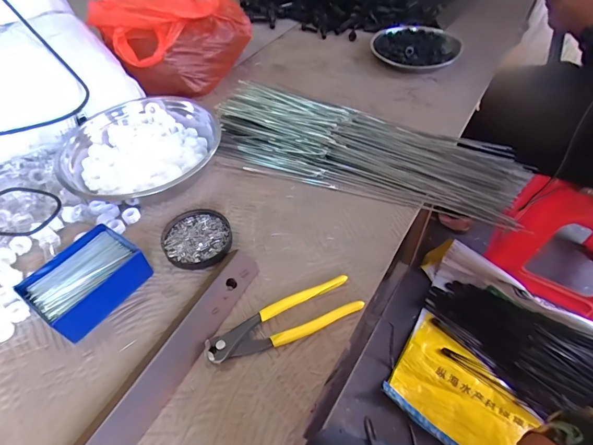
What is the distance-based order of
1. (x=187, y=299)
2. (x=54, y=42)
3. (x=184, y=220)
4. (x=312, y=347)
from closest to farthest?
(x=312, y=347) < (x=187, y=299) < (x=184, y=220) < (x=54, y=42)

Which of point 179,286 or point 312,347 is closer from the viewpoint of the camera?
point 312,347

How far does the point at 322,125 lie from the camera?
561mm

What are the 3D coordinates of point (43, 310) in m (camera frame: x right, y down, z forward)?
(-0.264, 0.092, 0.375)

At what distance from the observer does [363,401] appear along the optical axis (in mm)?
1052

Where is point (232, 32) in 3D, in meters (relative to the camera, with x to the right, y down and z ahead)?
(-0.124, -0.365, 0.692)

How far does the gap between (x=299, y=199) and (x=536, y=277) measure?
105.7 cm

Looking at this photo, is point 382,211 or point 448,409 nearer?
point 382,211

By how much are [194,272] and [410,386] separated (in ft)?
2.954

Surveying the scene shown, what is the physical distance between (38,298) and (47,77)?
0.336m

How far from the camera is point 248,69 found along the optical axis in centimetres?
76.9

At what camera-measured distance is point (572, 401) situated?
1.056 m

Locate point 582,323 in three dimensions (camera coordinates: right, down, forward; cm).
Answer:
(91.6, 32.3, 115.1)

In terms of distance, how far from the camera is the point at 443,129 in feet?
2.019

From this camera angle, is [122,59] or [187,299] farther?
[122,59]

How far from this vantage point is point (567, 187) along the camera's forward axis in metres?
1.006

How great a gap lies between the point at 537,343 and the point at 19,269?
4.370ft

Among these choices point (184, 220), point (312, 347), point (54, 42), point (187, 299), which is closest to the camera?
point (312, 347)

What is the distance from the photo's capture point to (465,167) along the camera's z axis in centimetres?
51.2

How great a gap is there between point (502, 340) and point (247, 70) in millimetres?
1112

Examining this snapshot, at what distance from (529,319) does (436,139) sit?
0.944 meters

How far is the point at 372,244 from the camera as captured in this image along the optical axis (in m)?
0.452

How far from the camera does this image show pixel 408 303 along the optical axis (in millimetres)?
1286
